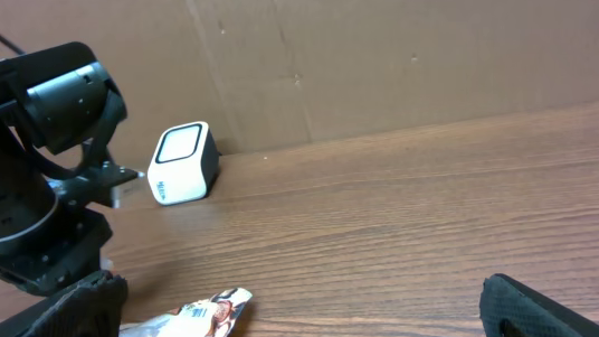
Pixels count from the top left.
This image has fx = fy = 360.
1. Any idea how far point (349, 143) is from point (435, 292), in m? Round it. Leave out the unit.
0.34
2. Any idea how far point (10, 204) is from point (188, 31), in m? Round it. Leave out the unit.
0.43
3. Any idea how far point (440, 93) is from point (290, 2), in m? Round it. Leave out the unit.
0.28
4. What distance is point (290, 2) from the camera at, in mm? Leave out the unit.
549
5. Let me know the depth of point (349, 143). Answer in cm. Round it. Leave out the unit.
61
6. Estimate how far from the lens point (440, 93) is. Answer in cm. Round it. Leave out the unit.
57
